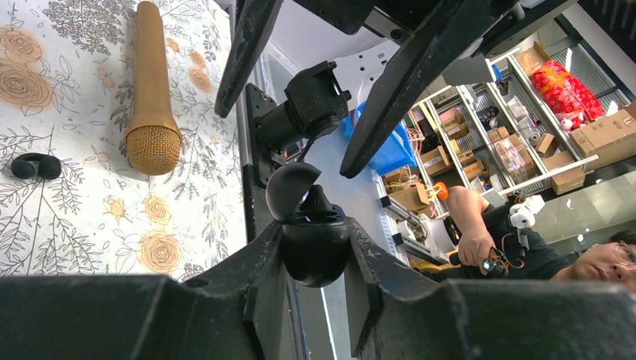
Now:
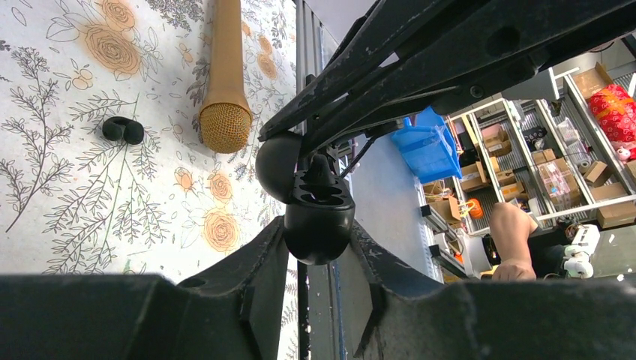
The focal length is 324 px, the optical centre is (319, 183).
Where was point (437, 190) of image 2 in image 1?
[404, 177]
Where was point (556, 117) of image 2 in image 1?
[505, 96]
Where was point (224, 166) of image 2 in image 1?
[160, 188]
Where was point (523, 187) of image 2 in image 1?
[484, 165]
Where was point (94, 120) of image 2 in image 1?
[2, 160]
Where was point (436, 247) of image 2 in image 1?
[399, 235]
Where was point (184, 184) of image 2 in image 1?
[115, 212]
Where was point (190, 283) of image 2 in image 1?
on the gripper
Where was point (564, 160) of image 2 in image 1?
[516, 136]
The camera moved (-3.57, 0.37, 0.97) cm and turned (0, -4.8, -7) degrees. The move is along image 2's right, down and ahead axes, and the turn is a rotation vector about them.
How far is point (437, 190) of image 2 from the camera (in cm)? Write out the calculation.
Same point in image 1: (404, 177)
Lens distortion: small
Corrected for the turn = (404, 177) rotated by (0, 4.8, 7) degrees = (434, 189)
Disparity in x = 434 − 437 = -3 px, too small to triangulate
Estimated depth ≈ 366.8 cm
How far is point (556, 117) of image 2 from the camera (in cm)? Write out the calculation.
Same point in image 1: (505, 96)
Lens distortion: small
Corrected for the turn = (505, 96) rotated by (0, 4.8, 7) degrees = (553, 117)
Disparity in x = 553 − 556 = -3 px, too small to triangulate
Estimated depth ≈ 372.1 cm
